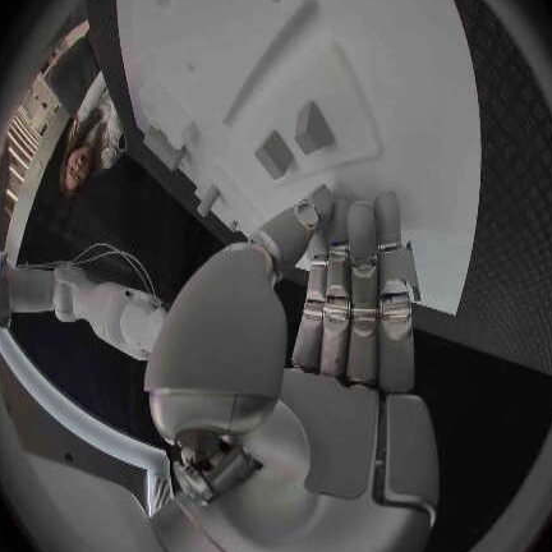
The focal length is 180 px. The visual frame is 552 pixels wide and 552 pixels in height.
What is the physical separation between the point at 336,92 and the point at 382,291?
79 millimetres

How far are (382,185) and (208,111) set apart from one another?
0.468 feet

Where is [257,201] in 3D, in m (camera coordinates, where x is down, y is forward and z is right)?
(-0.073, 0.204, -0.023)

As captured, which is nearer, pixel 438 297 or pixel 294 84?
pixel 294 84

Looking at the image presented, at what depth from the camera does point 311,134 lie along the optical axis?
0.068 metres

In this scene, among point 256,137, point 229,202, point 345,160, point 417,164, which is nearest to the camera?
point 417,164

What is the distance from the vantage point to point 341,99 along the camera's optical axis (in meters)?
0.060

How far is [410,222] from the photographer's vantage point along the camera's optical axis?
0.310 ft

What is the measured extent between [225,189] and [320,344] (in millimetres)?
188

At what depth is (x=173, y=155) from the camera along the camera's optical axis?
0.614ft

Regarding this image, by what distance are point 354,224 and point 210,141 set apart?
158mm

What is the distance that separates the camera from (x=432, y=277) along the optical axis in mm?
117

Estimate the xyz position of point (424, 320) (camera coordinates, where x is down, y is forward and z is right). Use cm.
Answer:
(5.3, 19.5, 21.7)

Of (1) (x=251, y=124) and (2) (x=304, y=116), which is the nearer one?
(2) (x=304, y=116)

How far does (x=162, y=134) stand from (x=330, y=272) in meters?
0.240

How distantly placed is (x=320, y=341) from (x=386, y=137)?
0.311ft

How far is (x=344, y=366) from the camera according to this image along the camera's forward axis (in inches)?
3.15

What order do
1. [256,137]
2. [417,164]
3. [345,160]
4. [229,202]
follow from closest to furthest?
[417,164]
[345,160]
[256,137]
[229,202]

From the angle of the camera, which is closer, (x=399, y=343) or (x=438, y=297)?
(x=399, y=343)

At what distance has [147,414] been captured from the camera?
1.180m

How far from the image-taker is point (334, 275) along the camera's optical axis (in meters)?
0.094

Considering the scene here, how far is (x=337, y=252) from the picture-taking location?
0.098 m

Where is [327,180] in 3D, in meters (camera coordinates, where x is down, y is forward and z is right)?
(-0.055, 0.114, 0.037)
